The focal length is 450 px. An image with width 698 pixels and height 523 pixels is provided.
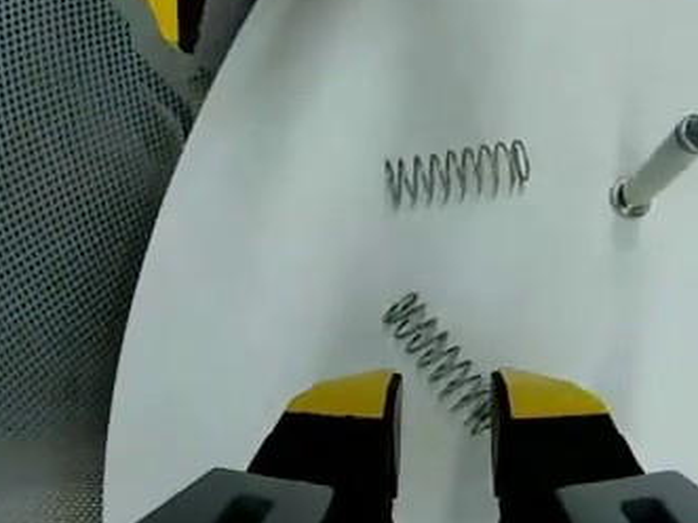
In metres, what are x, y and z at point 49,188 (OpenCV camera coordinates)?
(-0.138, -0.025, 0.168)

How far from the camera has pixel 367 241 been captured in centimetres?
16.2

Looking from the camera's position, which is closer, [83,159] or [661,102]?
[661,102]

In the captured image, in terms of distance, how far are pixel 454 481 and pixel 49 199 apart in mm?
198

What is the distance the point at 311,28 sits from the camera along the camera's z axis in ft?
0.625

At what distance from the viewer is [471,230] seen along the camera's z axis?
0.506 ft

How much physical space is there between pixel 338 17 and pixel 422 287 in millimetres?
132

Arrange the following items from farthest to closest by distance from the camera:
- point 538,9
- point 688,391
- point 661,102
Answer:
point 538,9
point 661,102
point 688,391

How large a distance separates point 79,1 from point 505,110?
197mm

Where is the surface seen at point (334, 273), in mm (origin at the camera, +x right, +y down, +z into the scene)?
(-5, 4, 162)

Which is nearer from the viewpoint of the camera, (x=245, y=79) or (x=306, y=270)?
(x=306, y=270)

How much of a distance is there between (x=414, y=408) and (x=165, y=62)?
0.192m

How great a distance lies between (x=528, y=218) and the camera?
15.0 cm

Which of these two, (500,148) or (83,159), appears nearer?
(500,148)

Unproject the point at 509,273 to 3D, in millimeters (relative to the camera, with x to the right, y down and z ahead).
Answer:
(55, 5, 148)

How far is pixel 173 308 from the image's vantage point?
17.3 centimetres

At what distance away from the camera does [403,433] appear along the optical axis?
0.145m

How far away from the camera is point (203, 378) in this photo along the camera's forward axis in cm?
16.4

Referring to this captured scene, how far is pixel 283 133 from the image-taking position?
0.180 meters

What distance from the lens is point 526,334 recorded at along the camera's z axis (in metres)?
0.142

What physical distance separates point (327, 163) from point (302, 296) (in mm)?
52

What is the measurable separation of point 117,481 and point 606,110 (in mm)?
265

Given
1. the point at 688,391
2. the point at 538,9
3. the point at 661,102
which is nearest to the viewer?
the point at 688,391
